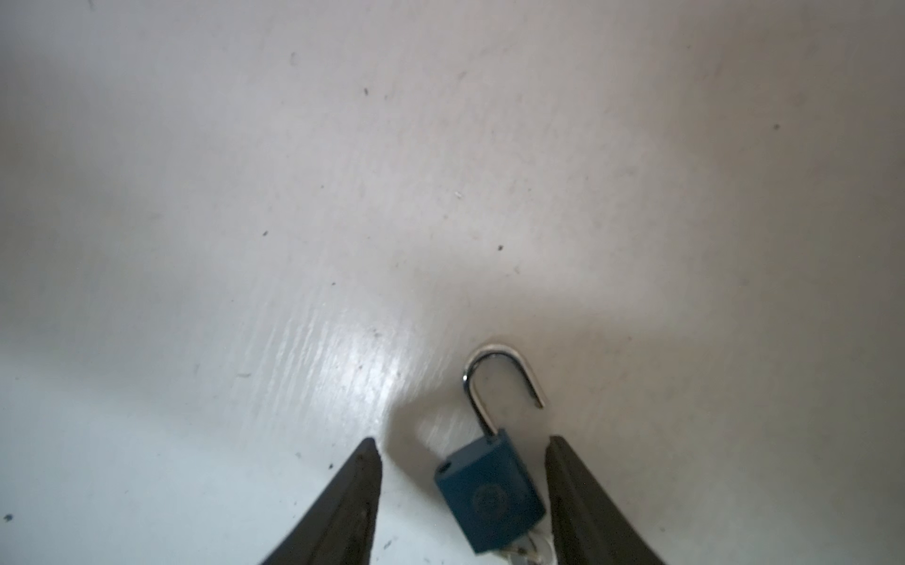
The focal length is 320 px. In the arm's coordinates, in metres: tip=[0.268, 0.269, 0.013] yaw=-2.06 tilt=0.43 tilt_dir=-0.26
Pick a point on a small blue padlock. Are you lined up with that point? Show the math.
Small blue padlock: pixel (482, 479)
Where the gripper would land: (460, 455)
Offset right in the picture ≈ 0.006 m
Offset up in the picture ≈ -0.005 m
Picture right, in the arm's axes = (cos(yaw), sin(yaw)) = (cos(-2.06), sin(-2.06)) = (-0.470, -0.883)
Picture up, in the arm's axes = (-sin(yaw), cos(yaw)) = (0.883, -0.470)
Move = offset right · picture right + offset up · picture up = 0.006 · (-0.470, -0.883) + (-0.005) · (0.883, -0.470) = (-0.007, -0.003) m
Goal = tip + move = (0.268, 0.269) + (-0.007, -0.003) = (0.261, 0.266) m
Distance to move = √((-0.007)² + (-0.003)²) = 0.008 m
Lined up (within 0.02 m)? 0.008 < 0.02, so yes
